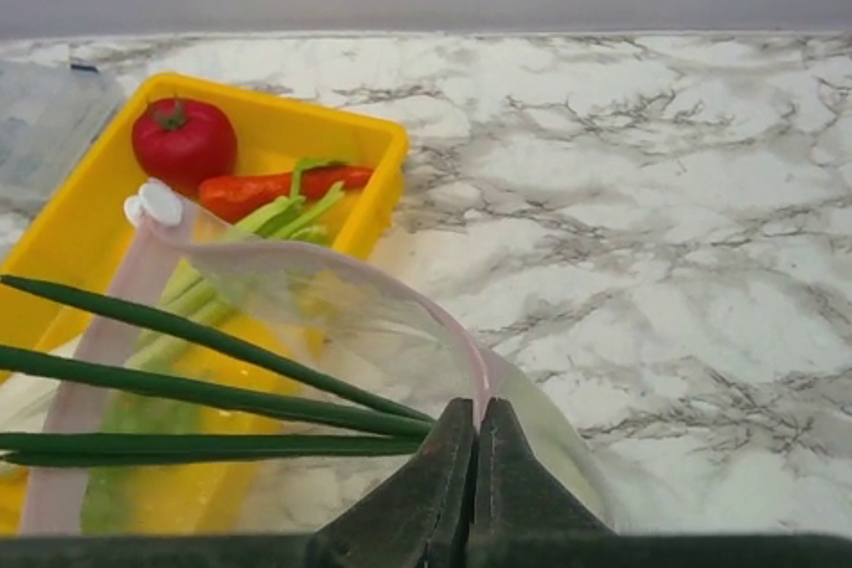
Tell me how far into the scene the red tomato sits, measured from the camera. 55.6 cm
the red tomato, width 7.9 cm
What is the true 3D distance from the yellow tray at x=78, y=239 to the red tomato at x=180, y=139? 11.4 cm
